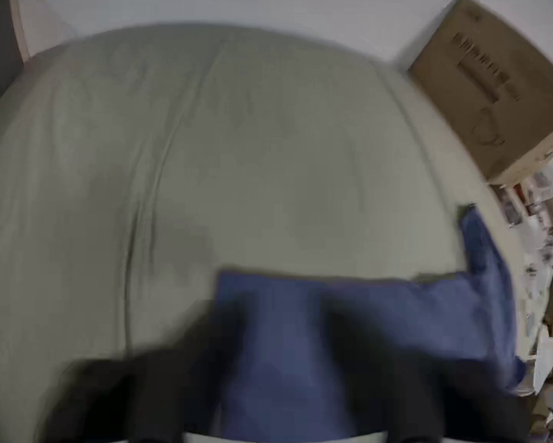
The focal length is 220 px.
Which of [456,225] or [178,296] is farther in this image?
[456,225]

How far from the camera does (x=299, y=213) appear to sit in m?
0.247

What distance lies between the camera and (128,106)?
0.778 feet

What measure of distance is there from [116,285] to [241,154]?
0.200m

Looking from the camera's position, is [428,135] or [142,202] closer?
[142,202]

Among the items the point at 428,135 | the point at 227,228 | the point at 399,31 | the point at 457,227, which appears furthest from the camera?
the point at 399,31

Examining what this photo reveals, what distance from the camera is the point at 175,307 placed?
175 mm

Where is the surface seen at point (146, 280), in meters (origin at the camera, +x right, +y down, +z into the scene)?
(-0.119, 0.057, 0.176)

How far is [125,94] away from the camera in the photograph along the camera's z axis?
0.243 meters

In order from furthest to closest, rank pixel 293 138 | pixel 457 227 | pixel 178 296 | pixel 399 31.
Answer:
pixel 399 31 > pixel 457 227 > pixel 293 138 > pixel 178 296

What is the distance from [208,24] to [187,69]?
0.818 ft

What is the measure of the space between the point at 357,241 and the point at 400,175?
0.169 metres

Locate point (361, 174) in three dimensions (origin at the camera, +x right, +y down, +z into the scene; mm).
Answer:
(125, -68, 301)

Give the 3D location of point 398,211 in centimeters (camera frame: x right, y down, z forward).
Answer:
(18.1, -1.3, 29.5)

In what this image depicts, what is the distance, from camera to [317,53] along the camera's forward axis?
448mm

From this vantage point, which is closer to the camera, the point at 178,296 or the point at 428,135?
the point at 178,296

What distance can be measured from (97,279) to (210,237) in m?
0.123

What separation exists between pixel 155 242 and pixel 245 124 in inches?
7.53

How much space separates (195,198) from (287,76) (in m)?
0.308

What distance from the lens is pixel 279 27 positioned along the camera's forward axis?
47.6 centimetres

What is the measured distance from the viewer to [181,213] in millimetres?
210

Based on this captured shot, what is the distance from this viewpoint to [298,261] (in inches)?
8.81

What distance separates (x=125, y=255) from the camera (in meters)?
0.177
